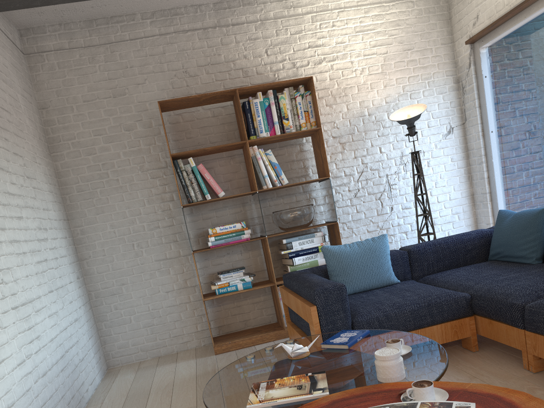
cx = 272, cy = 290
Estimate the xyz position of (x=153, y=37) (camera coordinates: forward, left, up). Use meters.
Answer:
(4.07, 1.04, 2.22)

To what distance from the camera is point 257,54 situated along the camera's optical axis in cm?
423

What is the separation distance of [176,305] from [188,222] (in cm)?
80

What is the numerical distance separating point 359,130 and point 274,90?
0.99 m

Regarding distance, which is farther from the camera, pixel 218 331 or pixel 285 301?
pixel 218 331

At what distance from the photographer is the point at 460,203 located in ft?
15.6

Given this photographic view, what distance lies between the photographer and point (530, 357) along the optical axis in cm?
251

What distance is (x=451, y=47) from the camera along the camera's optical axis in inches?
178

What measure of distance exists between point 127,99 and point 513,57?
3351 millimetres

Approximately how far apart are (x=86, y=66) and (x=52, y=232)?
1549 mm

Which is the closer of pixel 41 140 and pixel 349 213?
pixel 41 140

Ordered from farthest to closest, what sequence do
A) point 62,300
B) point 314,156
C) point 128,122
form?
point 314,156 → point 128,122 → point 62,300

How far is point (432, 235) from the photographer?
4.74 metres

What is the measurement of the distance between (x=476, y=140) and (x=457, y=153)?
0.22 meters

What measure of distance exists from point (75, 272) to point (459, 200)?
377cm

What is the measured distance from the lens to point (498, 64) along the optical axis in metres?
4.12

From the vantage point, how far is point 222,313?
4.48m

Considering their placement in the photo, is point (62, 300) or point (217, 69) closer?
point (62, 300)

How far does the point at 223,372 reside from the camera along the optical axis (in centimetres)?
227

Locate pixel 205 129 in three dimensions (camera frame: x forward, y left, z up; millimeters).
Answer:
(4239, 605, 1469)

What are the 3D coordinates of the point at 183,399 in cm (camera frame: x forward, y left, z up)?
(318, 61, -75)

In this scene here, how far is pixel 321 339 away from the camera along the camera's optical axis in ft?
8.18

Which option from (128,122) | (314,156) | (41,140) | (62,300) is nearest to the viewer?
(62,300)
